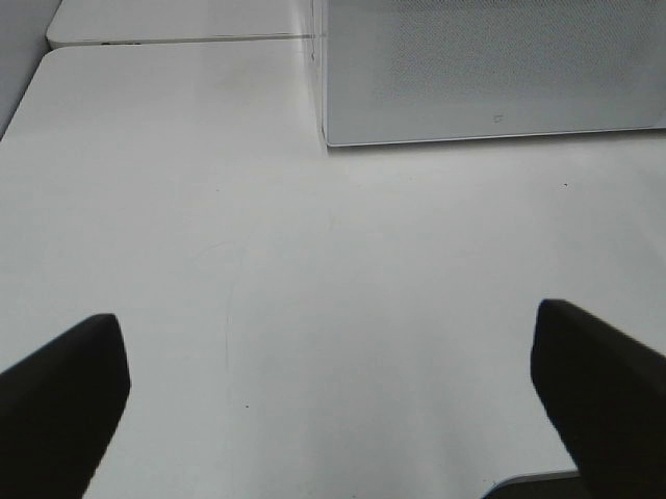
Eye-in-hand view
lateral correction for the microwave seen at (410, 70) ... Right
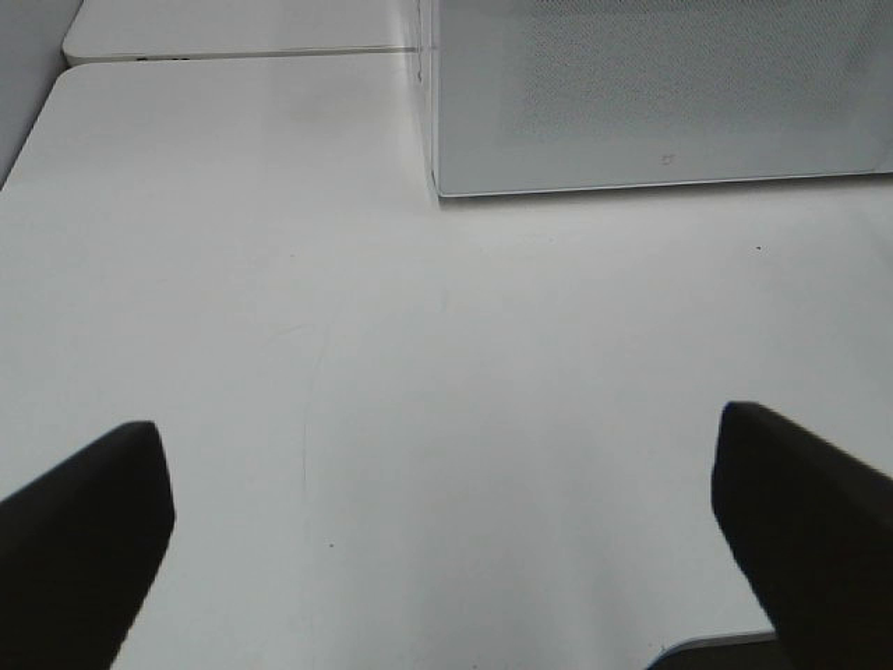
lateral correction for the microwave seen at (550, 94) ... Right
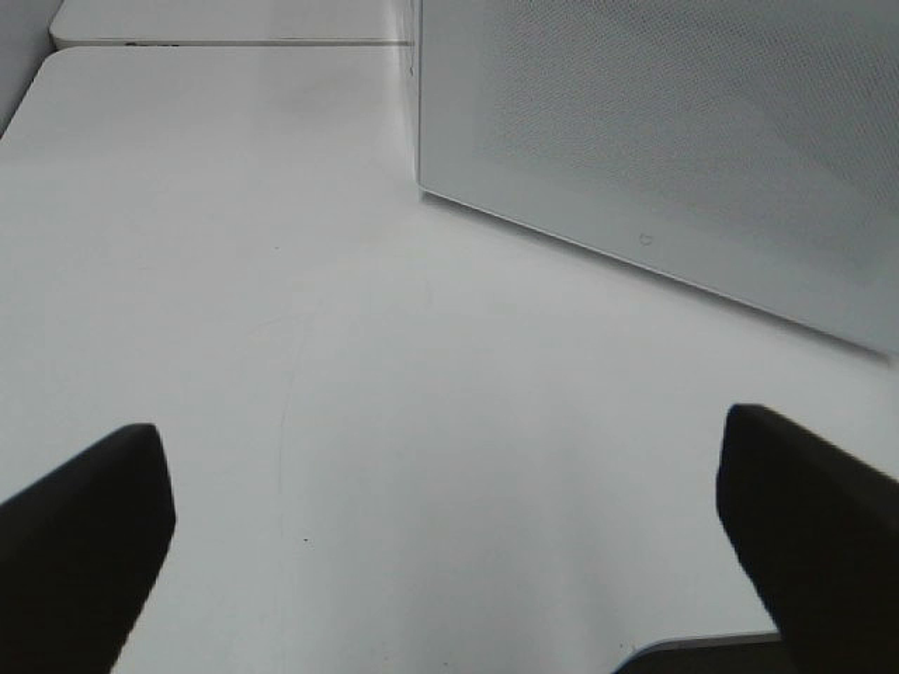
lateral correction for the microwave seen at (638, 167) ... Right
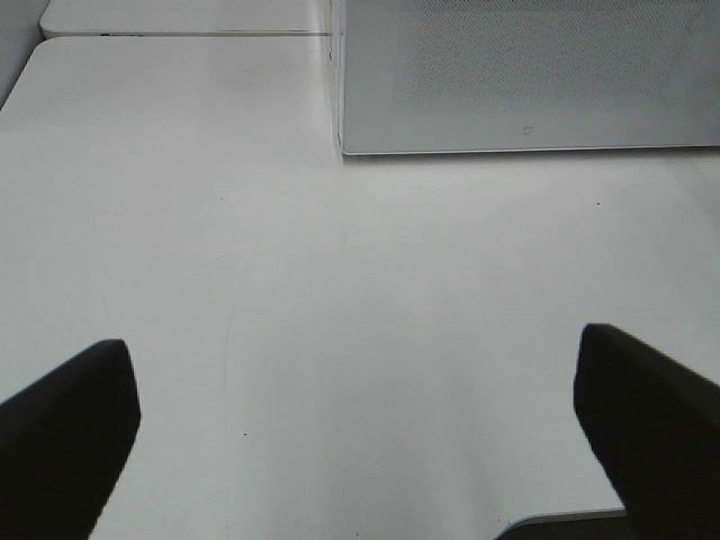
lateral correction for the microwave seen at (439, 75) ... Right
